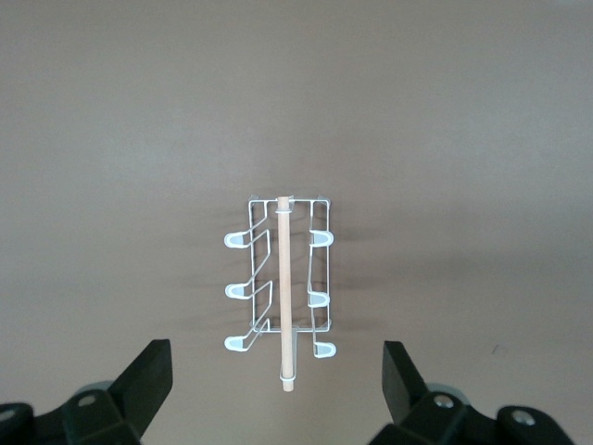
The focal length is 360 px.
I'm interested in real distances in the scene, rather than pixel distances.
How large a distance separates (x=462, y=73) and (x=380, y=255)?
32.4 cm

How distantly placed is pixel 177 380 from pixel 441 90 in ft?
2.233

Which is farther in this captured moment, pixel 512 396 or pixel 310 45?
pixel 512 396

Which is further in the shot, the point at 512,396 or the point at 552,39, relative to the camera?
the point at 512,396

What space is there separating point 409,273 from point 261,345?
11.36 inches

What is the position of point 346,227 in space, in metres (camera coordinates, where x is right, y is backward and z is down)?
(0.081, -0.611, 0.002)

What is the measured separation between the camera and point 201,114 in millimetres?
591

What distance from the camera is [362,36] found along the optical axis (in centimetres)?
57.1

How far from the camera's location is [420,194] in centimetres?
60.1

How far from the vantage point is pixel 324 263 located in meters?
0.617

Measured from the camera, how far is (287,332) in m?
0.450

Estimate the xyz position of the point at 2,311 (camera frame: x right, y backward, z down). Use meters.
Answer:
(-0.534, -0.640, 0.152)

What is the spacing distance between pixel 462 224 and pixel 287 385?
38.7 centimetres

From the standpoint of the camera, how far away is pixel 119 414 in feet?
0.319

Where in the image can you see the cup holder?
[281, 293]

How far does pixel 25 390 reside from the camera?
2.162ft

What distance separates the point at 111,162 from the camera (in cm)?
60.4
